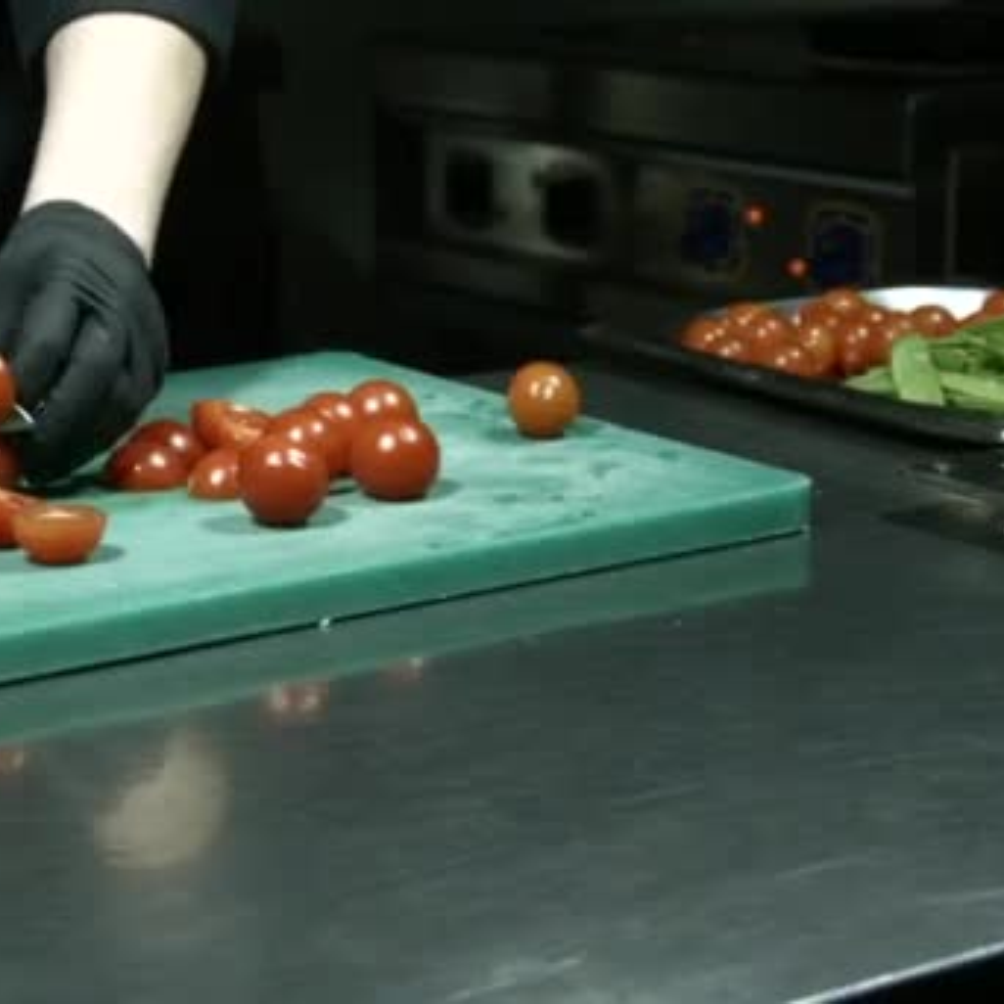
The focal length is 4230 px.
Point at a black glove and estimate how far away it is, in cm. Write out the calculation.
Location: (74, 333)
Edge pixels: (63, 204), (83, 462)
Span in the image = √((83 - 63)² + (462 - 204)²) = 259 px
Actual span ≈ 11.4 cm
Distance = focal length × actual span / span in the image = 4230 × 11.4 / 259 = 186.2 cm
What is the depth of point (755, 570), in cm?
175.5
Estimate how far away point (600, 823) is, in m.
1.472
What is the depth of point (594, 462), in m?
1.862
